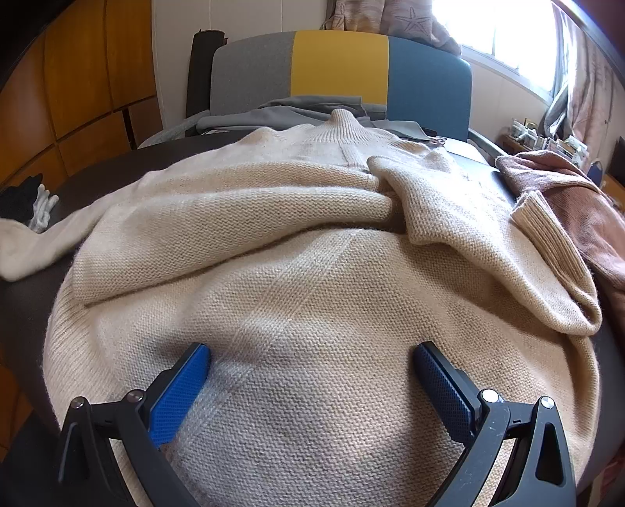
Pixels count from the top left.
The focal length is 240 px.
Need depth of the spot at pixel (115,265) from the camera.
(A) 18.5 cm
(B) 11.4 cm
(B) 11.4 cm
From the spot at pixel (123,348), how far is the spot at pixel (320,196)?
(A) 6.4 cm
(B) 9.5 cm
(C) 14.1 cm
(C) 14.1 cm
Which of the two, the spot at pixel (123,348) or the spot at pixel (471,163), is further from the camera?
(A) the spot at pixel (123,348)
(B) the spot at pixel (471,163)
(B) the spot at pixel (471,163)
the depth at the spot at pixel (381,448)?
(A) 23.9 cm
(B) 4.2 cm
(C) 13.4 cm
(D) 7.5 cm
(D) 7.5 cm
